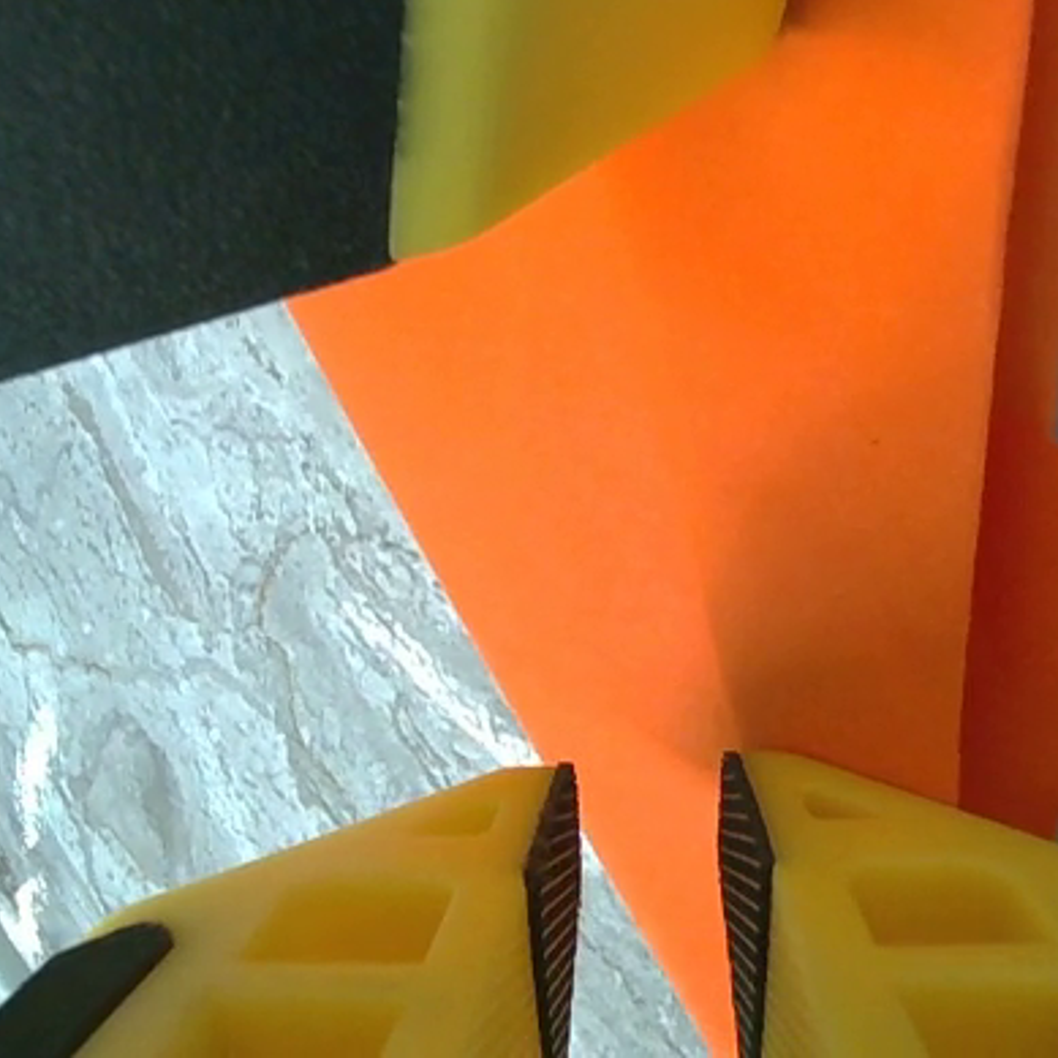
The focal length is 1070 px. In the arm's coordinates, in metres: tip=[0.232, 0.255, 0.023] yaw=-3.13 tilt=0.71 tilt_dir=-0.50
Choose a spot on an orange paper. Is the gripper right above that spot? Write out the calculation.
Orange paper: at (670, 417)
Spot straight below the gripper: (724, 759)
Gap right in the image ~ -0.005 m
Gap up in the image ~ 0.033 m
Image right, in the arm's axes = (cos(yaw), sin(yaw)) = (cos(-3.13), sin(-3.13)) = (-1.000, -0.012)
Image up, in the arm's axes = (-sin(yaw), cos(yaw)) = (0.012, -1.000)
Move = gap right * image right + gap up * image up = -0.005 * (-1.000, -0.012) + 0.033 * (0.012, -1.000) = (0.005, -0.033) m
New position = tip + move = (0.232, 0.255) + (0.005, -0.033) = (0.237, 0.222) m
Distance to move = sqrt(0.005**2 + (-0.033)**2) = 0.033 m
Lined up (within 0.02 m)? 0.033 >= 0.02, so no
